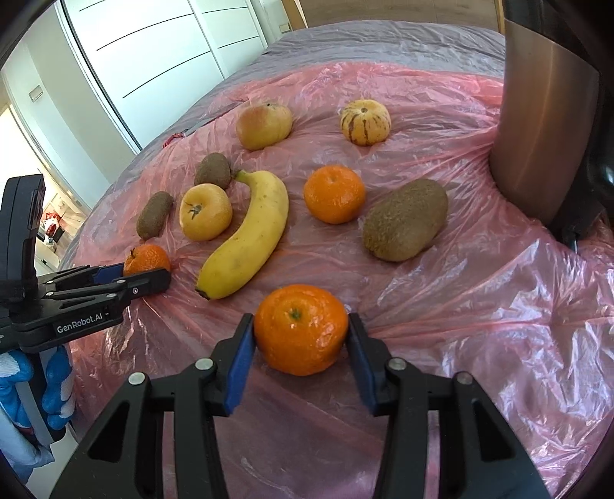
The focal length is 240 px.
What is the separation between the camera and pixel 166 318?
0.150 m

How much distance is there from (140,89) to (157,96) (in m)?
0.106

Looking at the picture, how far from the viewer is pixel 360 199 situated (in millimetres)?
163

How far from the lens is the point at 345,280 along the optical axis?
0.143 meters

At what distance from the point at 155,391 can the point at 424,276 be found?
14.4 cm

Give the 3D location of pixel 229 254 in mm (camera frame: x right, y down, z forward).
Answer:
(-48, -2, 158)

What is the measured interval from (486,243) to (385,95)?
242 millimetres

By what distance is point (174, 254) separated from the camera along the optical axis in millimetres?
207

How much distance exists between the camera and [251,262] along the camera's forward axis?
6.37 inches

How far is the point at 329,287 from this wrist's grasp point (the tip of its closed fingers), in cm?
2.8

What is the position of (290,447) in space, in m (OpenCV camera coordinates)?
(-0.004, 0.090, 0.086)

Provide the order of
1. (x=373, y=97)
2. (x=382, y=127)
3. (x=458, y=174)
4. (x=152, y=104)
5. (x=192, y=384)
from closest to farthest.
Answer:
(x=192, y=384) → (x=458, y=174) → (x=382, y=127) → (x=373, y=97) → (x=152, y=104)

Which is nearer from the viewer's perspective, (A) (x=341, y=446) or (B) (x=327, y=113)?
(A) (x=341, y=446)

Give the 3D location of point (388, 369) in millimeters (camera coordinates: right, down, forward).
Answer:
(30, 38, 71)

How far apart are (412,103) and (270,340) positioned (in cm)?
29.8

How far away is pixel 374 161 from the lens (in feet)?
0.627

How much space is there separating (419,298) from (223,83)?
966 millimetres

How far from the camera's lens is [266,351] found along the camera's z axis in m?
0.100

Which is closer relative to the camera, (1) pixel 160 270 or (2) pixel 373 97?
(1) pixel 160 270

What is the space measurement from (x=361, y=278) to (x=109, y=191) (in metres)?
0.596

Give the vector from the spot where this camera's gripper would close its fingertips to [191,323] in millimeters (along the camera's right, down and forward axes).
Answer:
(-74, 8, 14)

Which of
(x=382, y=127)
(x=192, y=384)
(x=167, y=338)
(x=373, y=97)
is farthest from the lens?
(x=373, y=97)

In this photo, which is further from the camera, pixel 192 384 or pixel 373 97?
pixel 373 97

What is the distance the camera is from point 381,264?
142 millimetres

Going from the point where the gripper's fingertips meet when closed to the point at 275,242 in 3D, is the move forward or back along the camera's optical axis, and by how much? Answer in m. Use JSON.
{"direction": "forward", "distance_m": 0.046}

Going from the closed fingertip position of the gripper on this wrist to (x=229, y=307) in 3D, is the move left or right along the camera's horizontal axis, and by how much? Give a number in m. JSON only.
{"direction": "left", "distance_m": 0.049}

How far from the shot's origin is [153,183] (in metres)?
0.308
